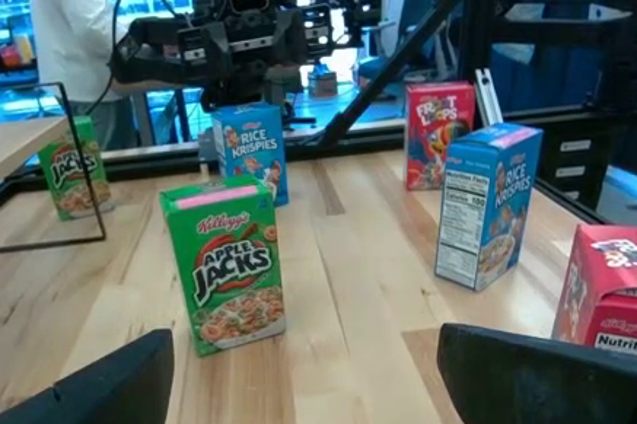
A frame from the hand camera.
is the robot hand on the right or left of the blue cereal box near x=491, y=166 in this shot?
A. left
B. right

A. left

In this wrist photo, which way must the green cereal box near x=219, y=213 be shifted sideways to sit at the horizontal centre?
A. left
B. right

B. right

